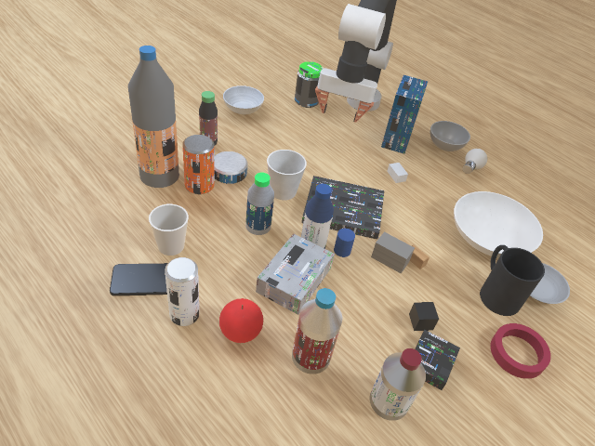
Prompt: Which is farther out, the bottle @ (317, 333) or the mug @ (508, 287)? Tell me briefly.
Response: I'd go with the mug.

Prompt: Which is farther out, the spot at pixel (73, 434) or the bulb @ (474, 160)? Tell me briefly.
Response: I'd go with the bulb @ (474, 160).

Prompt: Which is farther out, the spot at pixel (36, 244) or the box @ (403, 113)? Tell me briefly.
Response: I'd go with the box @ (403, 113).

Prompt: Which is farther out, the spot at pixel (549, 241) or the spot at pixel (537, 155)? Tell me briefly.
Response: I'd go with the spot at pixel (537, 155).

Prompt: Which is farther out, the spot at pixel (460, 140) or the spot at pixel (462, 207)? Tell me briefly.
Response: I'd go with the spot at pixel (460, 140).

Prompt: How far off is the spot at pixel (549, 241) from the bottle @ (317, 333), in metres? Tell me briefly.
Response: ~0.68 m

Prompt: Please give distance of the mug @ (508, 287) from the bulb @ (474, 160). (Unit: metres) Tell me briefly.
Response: 0.44 m

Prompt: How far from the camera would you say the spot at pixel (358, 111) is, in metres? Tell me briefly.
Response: Depth: 1.20 m.

